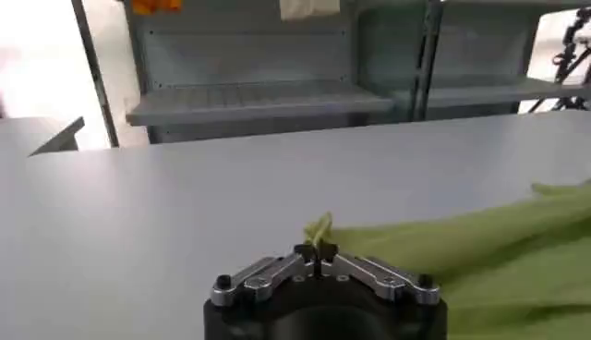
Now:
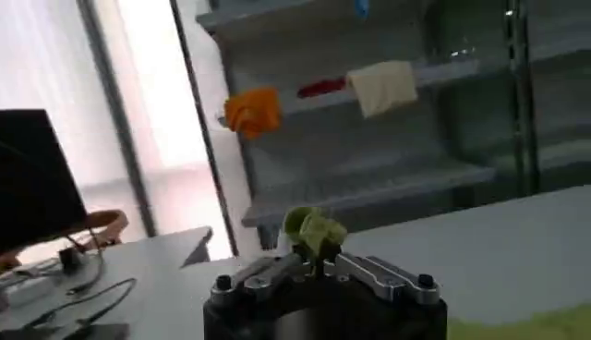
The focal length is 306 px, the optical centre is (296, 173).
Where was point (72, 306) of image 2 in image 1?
out of view
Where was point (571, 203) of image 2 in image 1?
[448, 133]
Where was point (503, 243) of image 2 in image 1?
[392, 158]
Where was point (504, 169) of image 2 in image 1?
[400, 102]
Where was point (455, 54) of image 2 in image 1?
out of view
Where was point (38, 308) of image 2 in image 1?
out of view
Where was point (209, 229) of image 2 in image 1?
[79, 119]
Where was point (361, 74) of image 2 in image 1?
out of view
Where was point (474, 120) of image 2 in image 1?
[384, 50]
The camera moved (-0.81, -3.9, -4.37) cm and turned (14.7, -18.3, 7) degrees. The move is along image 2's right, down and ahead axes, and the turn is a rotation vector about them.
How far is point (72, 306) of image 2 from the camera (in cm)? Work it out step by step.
Match in image 1: out of view, so can't triangulate
Estimated depth: about 52.5 cm
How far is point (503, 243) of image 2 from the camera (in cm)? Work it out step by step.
Match in image 1: (392, 158)
Lens distortion: small
Without the rotation = (392, 158) rotated by (-14.7, 18.3, -7) degrees = (521, 221)
Parallax in y = 221 - 243 = -22 px
Pixels from centre = 221 - 173 = 48 px
Depth = (focal length * move down - pixels from centre * move ahead) / parallax = (306 * (-3.9) - 48 * (-4.37)) / (-22) = (-1193.4 - (-209.76)) / (-22) = -983.64 / (-22) = 44.7 cm
